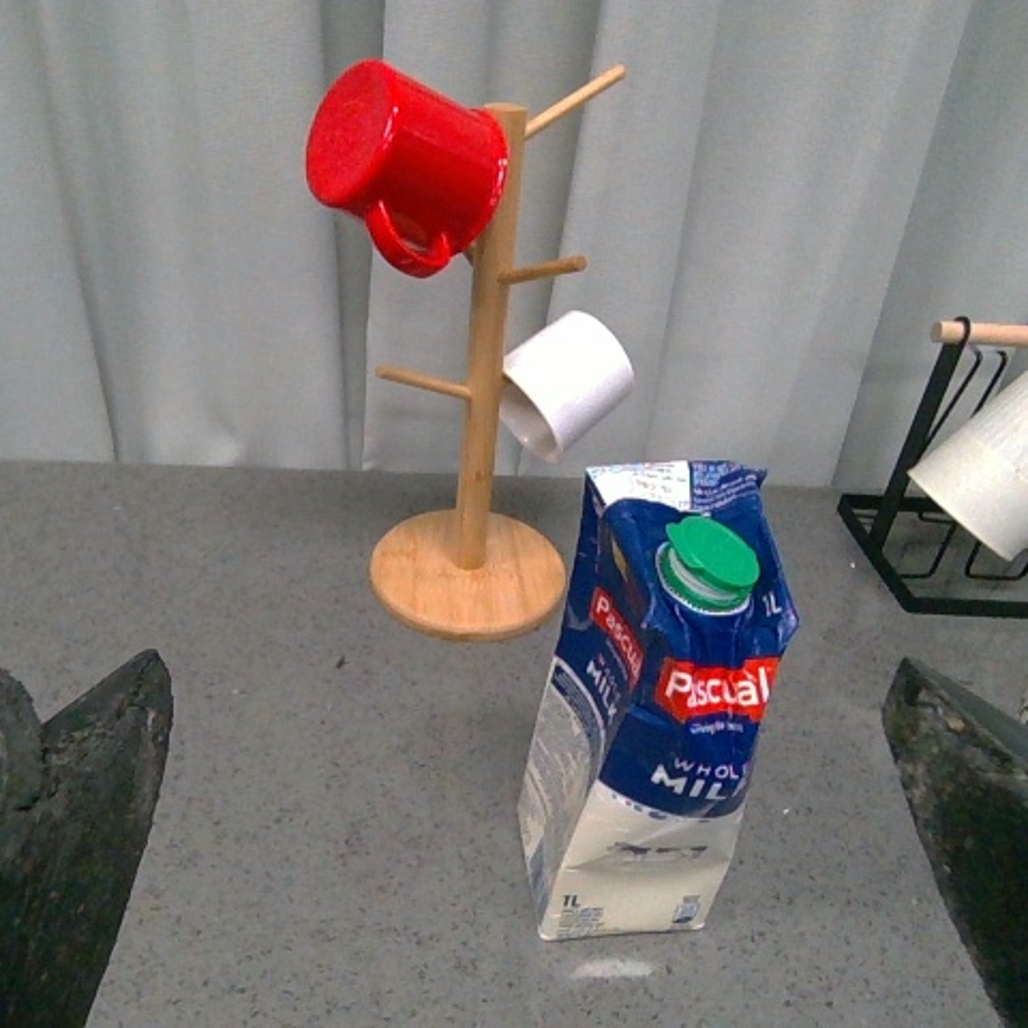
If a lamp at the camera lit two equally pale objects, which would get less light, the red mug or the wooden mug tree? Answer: The wooden mug tree
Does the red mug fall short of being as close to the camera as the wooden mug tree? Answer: No
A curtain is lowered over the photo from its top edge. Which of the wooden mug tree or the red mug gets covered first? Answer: The red mug
